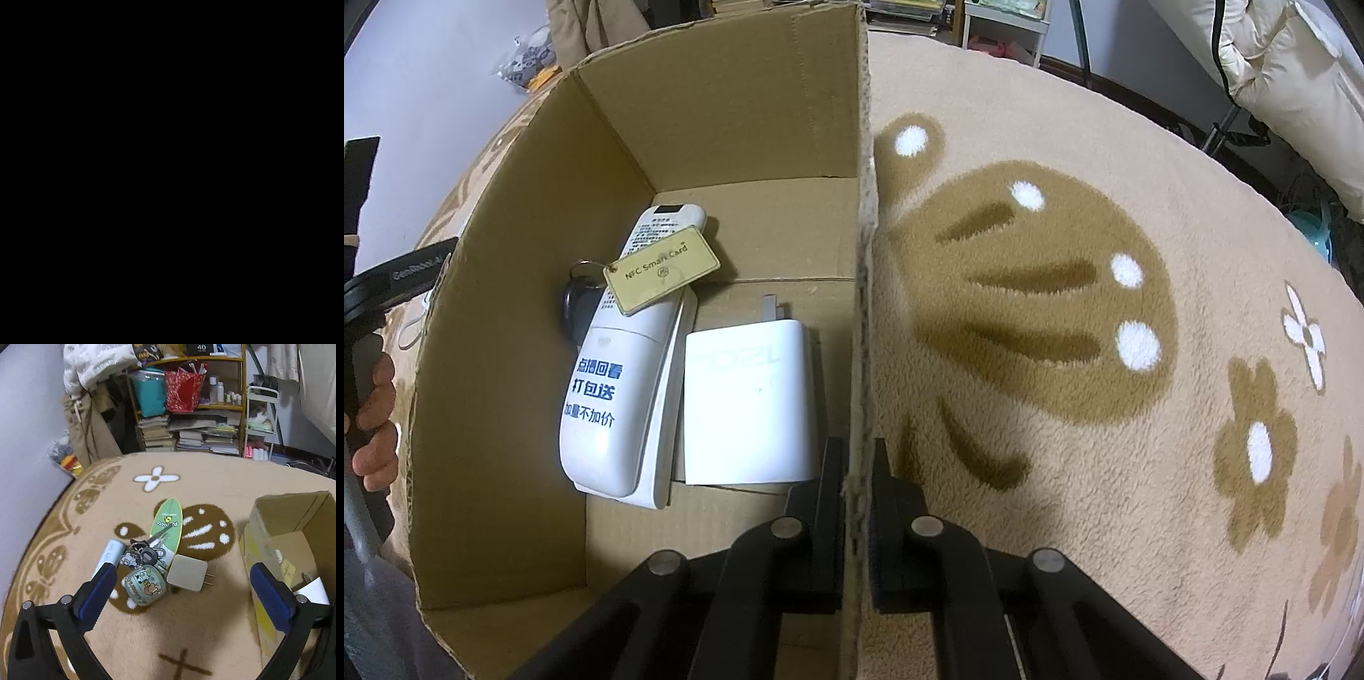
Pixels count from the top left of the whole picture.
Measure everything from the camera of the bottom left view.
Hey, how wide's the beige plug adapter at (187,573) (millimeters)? roughly 50 millimeters
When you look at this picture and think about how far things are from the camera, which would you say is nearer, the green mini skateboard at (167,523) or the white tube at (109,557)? the white tube
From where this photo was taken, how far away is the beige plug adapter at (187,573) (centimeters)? roughly 21.9 centimeters
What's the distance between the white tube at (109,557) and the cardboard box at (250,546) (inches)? roughly 8.4 inches
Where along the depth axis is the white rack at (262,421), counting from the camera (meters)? roughly 0.809 meters
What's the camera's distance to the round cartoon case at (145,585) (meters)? roughly 0.213 meters
